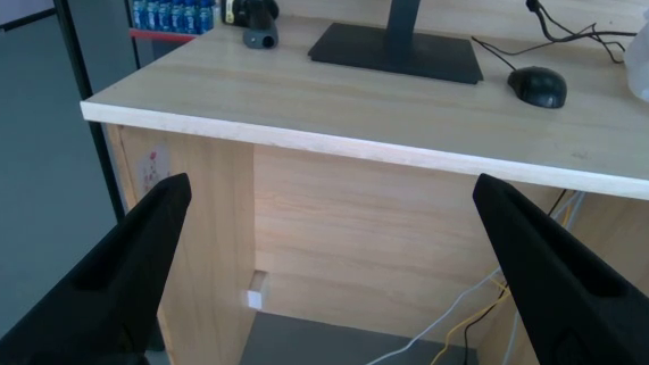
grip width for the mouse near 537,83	68 mm
